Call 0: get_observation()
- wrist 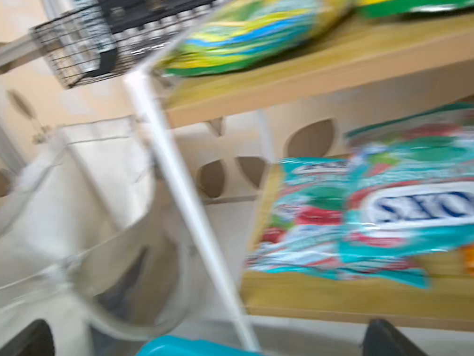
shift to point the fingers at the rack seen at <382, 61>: right 7.7 centimeters; up 6.0 centimeters
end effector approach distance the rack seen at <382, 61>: 7.8 centimeters
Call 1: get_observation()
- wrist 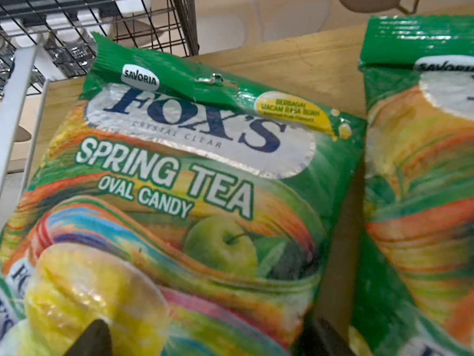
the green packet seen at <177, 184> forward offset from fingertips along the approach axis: 3.2 centimeters
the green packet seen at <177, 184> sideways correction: left 1.0 centimeters
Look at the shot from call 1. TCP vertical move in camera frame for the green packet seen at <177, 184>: up
